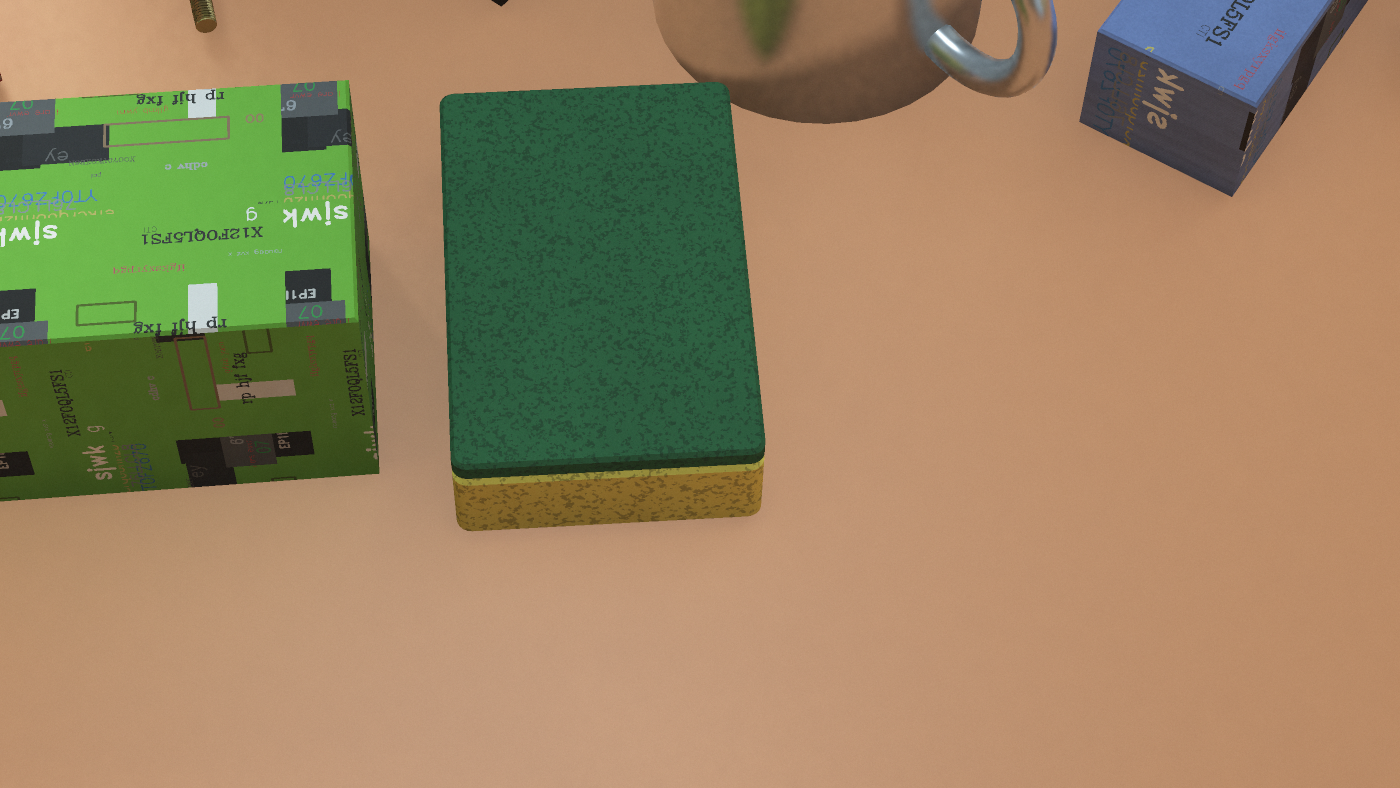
* **the sponge located at (598, 308) observed depth:** 0.698 metres
* **point (231, 322)–the sponge located at (598, 308) distance:** 0.094 metres
* **camera range to point (370, 214):** 0.751 metres
* **point (793, 631) distance to camera:** 0.684 metres
* **viewer distance to point (258, 429):** 0.685 metres
* **depth at point (324, 205):** 0.670 metres
* **camera depth of point (231, 322):** 0.651 metres
